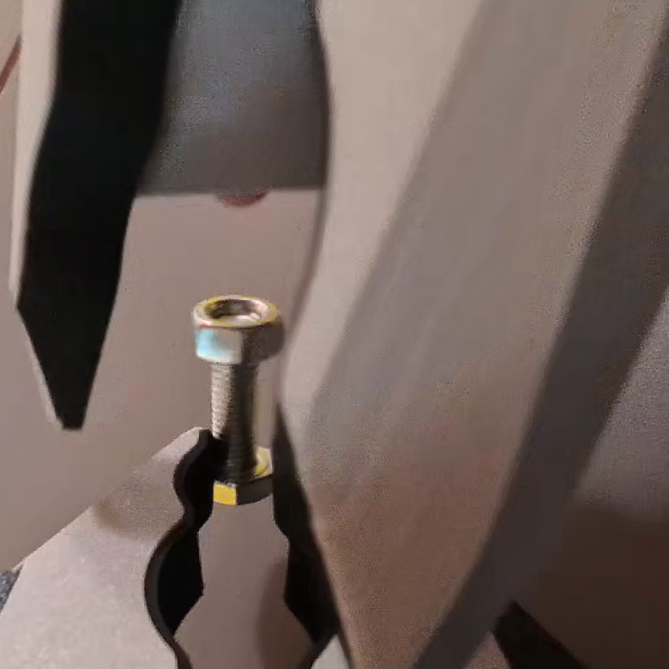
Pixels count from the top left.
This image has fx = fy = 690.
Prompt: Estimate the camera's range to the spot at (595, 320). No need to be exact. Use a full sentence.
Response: The spot at (595, 320) sits 4 centimeters from the camera.

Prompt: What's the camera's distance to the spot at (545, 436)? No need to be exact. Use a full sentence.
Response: From where the picture was taken, the spot at (545, 436) is about 4 centimeters away.

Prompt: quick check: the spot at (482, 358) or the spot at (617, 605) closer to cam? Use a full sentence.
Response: In this photo, of the spot at (482, 358) and the spot at (617, 605), the one closer to the camera is the spot at (482, 358).

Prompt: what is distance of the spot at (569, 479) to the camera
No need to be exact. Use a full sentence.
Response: As far as I can tell, the spot at (569, 479) is 5 centimeters from the camera.

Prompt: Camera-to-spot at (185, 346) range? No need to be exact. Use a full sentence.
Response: The distance between the camera and the spot at (185, 346) comes out to 22 centimeters.

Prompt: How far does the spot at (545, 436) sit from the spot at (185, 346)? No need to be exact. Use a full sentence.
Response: The direct distance between the spot at (185, 346) and the spot at (545, 436) works out to 18 centimeters.

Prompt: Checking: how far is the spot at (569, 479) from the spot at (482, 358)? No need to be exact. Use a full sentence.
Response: The 3D distance between the spot at (569, 479) and the spot at (482, 358) comes to 1 centimeter.

